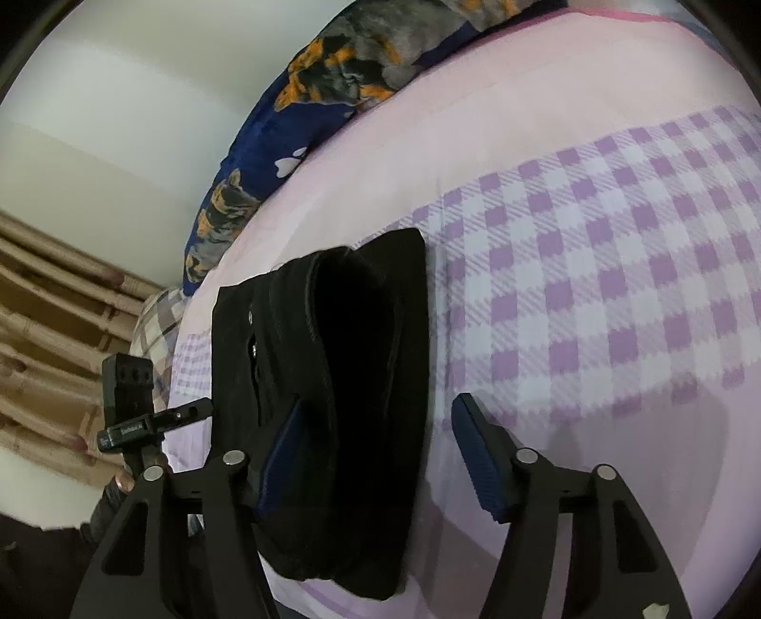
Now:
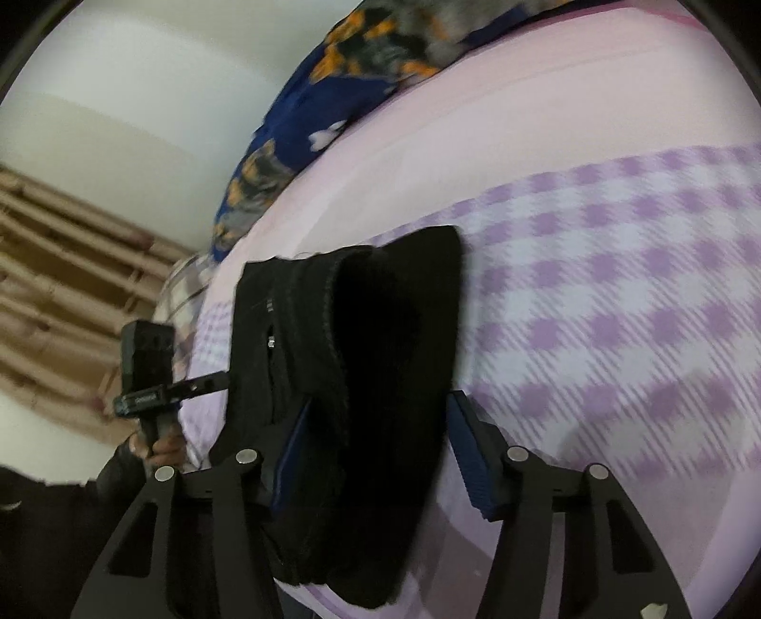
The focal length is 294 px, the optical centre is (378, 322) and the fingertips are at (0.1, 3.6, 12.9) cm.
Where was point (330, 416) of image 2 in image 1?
[325, 416]
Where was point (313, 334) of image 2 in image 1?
[297, 331]
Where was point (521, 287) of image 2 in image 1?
[479, 274]
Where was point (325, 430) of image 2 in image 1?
[318, 430]
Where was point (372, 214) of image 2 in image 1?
[340, 228]
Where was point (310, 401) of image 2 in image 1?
[300, 401]
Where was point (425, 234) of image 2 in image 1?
[391, 237]
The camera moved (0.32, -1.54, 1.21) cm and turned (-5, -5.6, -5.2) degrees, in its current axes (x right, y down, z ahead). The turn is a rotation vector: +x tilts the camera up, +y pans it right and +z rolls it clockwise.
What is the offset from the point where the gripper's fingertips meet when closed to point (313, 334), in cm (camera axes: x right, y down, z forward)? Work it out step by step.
In image 1: (297, 331)
Lens distortion: small
Corrected for the turn = (297, 331) rotated by (5, 5.6, 5.2) degrees = (328, 299)
Disparity in y = 299 - 334 = -35 px
Pixels from centre = 299 - 322 = -23 px
Depth = (focal length × move down - pixels from centre × move ahead) / disparity = (294 × (-1.54) - (-23) × 1.21) / (-35) = (-452.76 - (-27.83)) / (-35) = -424.93 / (-35) = 12.1 cm
Right of the camera = (x - centre x) × depth / focal length = (313 - 378) × 12.1 / 294 = -2.7 cm
Down from the camera = (y - centre y) × depth / focal length = (334 - 322) × 12.1 / 294 = 0.5 cm
From the fingertips = (right, down, depth) - fingertips = (-2.7, 0.5, 12.1) - (0.1, 3.6, 12.9) = (-2.8, -3.1, -0.8) cm
Is that point where the fingertips would close? no
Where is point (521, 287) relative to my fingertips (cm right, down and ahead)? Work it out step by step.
In image 1: (479, 274)
Lens distortion: small
Corrected for the turn = (479, 274) rotated by (5, 5.6, 5.2) degrees = (520, 256)
Disparity in y = 256 - 287 = -31 px
Pixels from centre = 256 - 322 = -66 px
Depth = (focal length × move down - pixels from centre × move ahead) / disparity = (294 × (-1.54) - (-66) × 1.21) / (-31) = (-452.76 - (-79.86)) / (-31) = -372.9 / (-31) = 12.0 cm
Right of the camera ≈ 6.4 cm
Down from the camera ≈ -1.6 cm
From the fingertips = (right, down, depth) - fingertips = (6.4, -1.6, 12.0) - (0.1, 3.6, 12.9) = (6.3, -5.2, -0.9) cm
Is that point where the fingertips would close? no
